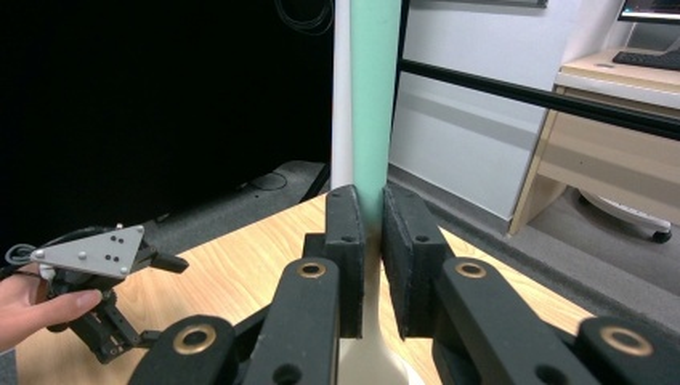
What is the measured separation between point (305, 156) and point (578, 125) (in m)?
1.270

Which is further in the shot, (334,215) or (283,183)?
(283,183)

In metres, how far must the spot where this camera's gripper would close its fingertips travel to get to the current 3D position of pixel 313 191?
1.534

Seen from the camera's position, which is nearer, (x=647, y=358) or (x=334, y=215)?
(x=647, y=358)

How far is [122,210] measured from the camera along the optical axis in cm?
143.7

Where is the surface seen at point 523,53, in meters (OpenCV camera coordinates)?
(0.661, -0.497, 1.243)

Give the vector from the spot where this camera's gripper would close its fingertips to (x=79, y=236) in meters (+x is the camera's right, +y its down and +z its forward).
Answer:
(-0.248, 0.034, 0.205)

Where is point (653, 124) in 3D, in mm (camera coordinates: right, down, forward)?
(744, -161, 820)

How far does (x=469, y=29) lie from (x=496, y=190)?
0.675 metres

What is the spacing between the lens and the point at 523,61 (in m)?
1.253

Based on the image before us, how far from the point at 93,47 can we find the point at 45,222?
661 millimetres

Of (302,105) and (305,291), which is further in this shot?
(302,105)

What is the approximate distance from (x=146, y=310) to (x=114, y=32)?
3.537 feet

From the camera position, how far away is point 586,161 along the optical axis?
4.037 ft

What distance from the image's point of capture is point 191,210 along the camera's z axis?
175.0 cm

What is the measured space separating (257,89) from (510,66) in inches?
41.36

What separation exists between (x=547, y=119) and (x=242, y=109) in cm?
124.4

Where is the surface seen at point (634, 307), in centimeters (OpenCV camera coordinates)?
(102.5, 40.0, 120.3)

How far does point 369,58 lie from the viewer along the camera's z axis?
0.273ft

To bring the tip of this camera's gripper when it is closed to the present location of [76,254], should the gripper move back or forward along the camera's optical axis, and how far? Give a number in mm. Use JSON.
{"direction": "forward", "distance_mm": 195}

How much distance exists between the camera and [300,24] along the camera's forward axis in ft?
4.858

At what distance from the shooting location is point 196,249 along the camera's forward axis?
22.39 inches

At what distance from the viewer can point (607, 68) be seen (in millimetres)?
1137

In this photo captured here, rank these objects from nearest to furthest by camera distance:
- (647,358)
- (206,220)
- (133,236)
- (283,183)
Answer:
(647,358)
(133,236)
(206,220)
(283,183)

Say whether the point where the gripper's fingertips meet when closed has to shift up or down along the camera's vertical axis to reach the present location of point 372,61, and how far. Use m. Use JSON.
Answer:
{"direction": "up", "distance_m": 0.038}

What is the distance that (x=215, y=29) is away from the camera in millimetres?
1345

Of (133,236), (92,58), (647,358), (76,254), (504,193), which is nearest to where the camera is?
(647,358)
